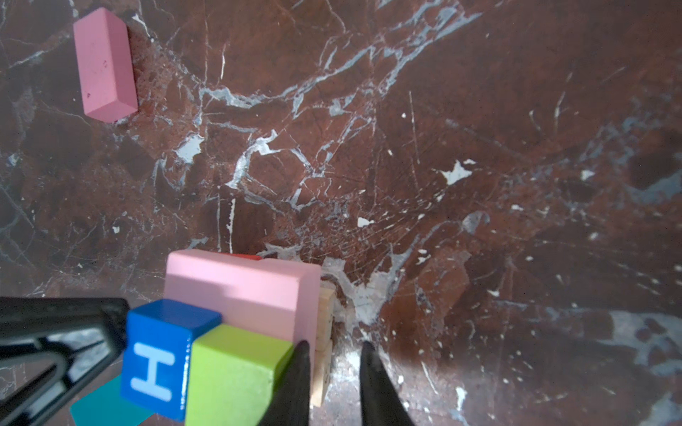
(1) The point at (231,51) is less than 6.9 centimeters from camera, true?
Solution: No
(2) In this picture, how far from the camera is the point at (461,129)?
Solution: 11.7 centimeters from the camera.
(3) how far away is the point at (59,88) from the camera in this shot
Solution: Approximately 18.5 centimeters.
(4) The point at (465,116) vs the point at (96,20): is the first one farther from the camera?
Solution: No
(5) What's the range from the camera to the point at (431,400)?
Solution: The camera is 11.7 centimeters from the point at (431,400).
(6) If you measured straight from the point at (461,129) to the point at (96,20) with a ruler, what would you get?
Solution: approx 23.3 centimeters
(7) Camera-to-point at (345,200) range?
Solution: Somewhere near 13.0 centimeters.
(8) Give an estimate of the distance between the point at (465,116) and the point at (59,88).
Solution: That's roughly 28.7 centimeters.
